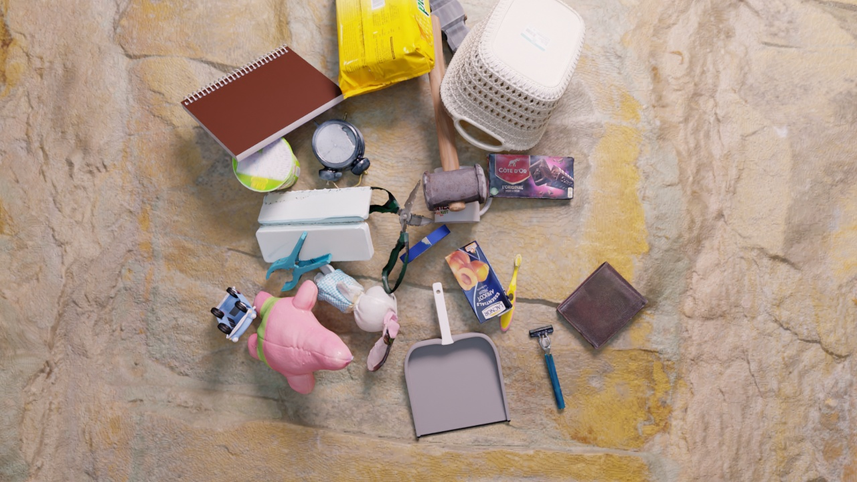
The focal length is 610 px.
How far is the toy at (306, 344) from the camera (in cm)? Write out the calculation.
Edge pixels: (259, 291), (312, 391)
Physical size ≈ 18.3 cm
Size in pixels = sqrt((312 - 259)^2 + (391 - 291)^2) = 113 px
Distance = focal length * physical size / size in pixels = 610 * 18.3 / 113 = 98.8 cm
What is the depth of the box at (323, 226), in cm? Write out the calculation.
Edge pixels: (255, 234), (370, 231)
Physical size ≈ 19.4 cm
Size in pixels = sqrt((370 - 255)^2 + (234 - 231)^2) = 115 px
Distance = focal length * physical size / size in pixels = 610 * 19.4 / 115 = 102.9 cm
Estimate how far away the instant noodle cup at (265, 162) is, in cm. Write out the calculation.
Edge pixels: (239, 182), (296, 157)
Physical size ≈ 10.3 cm
Size in pixels = sqrt((296 - 239)^2 + (182 - 157)^2) = 62 px
Distance = focal length * physical size / size in pixels = 610 * 10.3 / 62 = 101.3 cm
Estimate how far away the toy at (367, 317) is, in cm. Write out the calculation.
Edge pixels: (322, 266), (386, 359)
Physical size ≈ 19.1 cm
Size in pixels = sqrt((386 - 322)^2 + (359 - 266)^2) = 113 px
Distance = focal length * physical size / size in pixels = 610 * 19.1 / 113 = 103.1 cm
